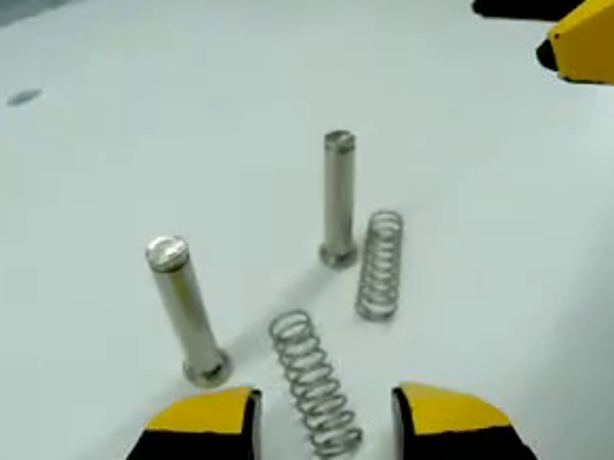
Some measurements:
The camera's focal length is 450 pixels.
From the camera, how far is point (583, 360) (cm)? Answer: ~14.1 cm.
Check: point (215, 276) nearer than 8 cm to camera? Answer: No.
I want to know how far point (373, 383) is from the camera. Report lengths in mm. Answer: ~145 mm.
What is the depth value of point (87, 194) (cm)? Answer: ~23.5 cm.
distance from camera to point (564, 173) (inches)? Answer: ~9.3 in.
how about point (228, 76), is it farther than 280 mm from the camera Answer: Yes.
